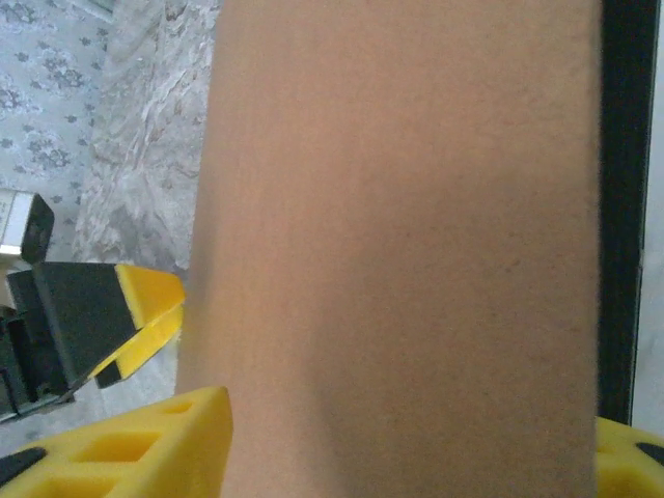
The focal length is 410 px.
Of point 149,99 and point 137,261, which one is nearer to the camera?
point 137,261

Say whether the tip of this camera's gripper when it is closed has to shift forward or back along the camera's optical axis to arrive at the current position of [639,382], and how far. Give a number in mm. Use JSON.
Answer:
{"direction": "forward", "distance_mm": 33}

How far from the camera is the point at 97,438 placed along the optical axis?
0.069m

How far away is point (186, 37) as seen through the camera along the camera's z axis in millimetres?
377

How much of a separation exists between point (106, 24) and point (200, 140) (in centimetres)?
41.4

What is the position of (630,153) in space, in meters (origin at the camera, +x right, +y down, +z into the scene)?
(0.092, -0.030, 0.124)

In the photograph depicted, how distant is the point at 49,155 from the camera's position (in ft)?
1.766

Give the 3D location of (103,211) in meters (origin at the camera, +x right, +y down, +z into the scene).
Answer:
(-0.261, -0.044, 0.456)

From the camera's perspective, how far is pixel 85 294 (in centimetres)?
18.9

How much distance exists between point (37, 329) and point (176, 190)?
0.184 meters

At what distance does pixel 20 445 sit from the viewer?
52.3 cm

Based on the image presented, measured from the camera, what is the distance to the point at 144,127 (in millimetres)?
413

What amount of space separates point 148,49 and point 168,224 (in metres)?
0.224

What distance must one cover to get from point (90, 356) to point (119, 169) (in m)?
0.316

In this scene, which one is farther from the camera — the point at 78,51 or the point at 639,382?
the point at 78,51

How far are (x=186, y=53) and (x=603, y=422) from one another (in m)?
0.412

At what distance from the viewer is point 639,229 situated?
0.407 ft

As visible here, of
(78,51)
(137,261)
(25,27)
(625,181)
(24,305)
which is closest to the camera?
(625,181)

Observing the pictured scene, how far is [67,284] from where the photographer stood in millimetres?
187

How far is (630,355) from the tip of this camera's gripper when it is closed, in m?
0.097

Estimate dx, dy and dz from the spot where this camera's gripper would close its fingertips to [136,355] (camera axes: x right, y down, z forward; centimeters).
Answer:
(-14.1, 4.0, 19.3)

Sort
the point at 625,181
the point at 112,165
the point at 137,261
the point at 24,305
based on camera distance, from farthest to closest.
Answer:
the point at 112,165 → the point at 137,261 → the point at 24,305 → the point at 625,181

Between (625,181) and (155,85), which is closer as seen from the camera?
(625,181)

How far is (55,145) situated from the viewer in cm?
54.3

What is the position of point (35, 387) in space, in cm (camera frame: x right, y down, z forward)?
(-13.4, 6.2, 18.0)

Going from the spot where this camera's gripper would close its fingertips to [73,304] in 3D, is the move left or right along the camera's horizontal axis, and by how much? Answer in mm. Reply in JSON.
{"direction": "left", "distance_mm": 121}

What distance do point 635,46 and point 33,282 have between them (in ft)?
0.833
